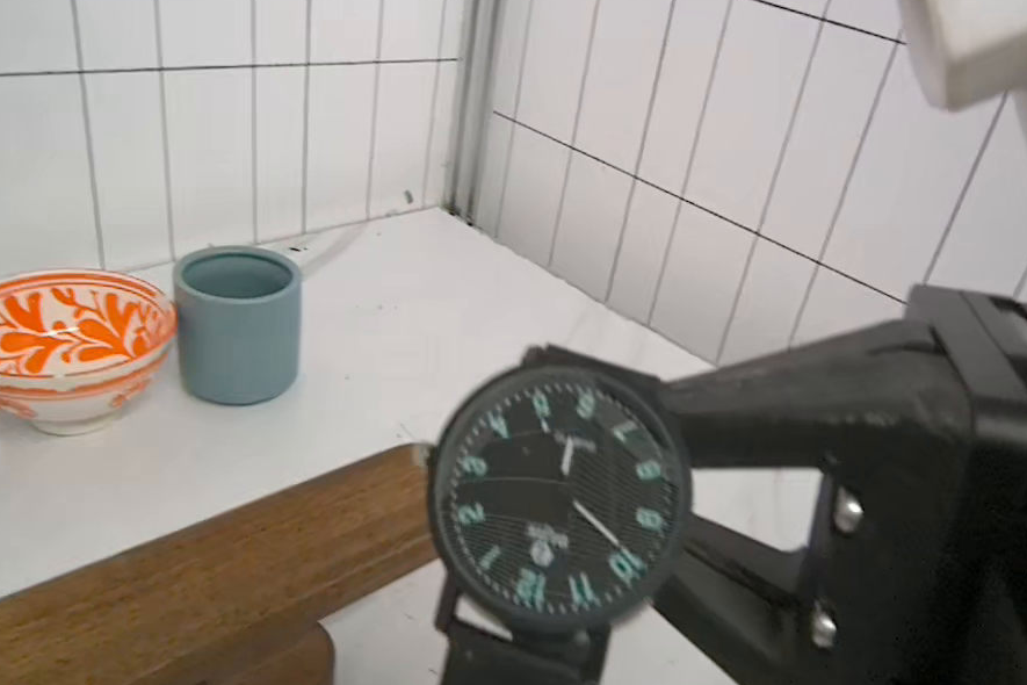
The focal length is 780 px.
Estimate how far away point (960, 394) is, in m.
0.118
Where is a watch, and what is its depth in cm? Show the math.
Pixel: (562, 498)
Edges: (430, 529), (624, 617)
Apparent size = √((624 - 430)² + (617 - 529)²) = 213 px
Physical size ≈ 3.0 cm
Distance = focal length × physical size / apparent size = 780 × 3.0 / 213 = 11.0 cm
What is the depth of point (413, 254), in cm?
70.7
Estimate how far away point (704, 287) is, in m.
0.730
